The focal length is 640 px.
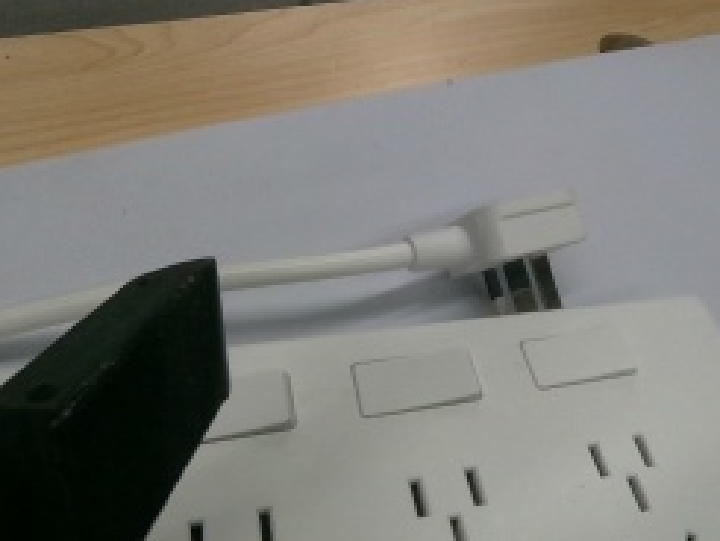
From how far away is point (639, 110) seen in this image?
0.28 metres

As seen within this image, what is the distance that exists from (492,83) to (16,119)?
0.19 m

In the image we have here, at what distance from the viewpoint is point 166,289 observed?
0.09 metres

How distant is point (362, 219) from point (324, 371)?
0.08 metres

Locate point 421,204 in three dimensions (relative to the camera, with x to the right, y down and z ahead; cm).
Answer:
(2.2, -2.3, 22.2)

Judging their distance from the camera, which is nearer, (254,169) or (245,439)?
(245,439)

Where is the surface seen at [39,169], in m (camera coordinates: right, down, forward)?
(-0.100, -0.032, 0.209)

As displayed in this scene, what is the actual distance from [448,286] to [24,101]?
0.18 metres

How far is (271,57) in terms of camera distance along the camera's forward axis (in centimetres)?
29.6

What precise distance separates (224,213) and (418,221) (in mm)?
64

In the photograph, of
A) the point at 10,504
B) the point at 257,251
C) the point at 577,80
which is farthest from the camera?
the point at 577,80

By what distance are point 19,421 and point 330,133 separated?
0.612 ft

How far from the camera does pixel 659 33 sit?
1.205 ft

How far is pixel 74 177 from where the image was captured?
0.686 feet

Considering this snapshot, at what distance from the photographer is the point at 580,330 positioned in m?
0.17

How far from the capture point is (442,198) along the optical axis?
0.23 meters

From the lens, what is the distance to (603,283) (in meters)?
0.21

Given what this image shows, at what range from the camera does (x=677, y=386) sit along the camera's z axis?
0.524ft

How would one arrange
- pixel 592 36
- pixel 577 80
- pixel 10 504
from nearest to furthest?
1. pixel 10 504
2. pixel 577 80
3. pixel 592 36

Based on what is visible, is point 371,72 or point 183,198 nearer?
point 183,198

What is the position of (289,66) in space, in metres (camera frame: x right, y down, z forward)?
(-0.032, -0.094, 0.295)

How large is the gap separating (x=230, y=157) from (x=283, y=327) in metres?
0.07

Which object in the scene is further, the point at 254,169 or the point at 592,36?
the point at 592,36
